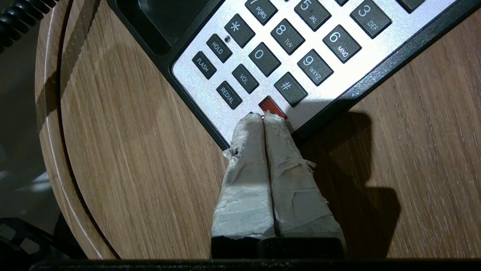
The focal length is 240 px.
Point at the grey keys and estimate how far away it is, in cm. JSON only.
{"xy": [289, 37], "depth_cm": 11.8}
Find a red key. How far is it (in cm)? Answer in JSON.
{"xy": [272, 107], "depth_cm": 12.6}
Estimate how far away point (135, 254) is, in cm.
21.0
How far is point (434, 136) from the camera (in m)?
0.135
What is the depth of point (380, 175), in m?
0.144
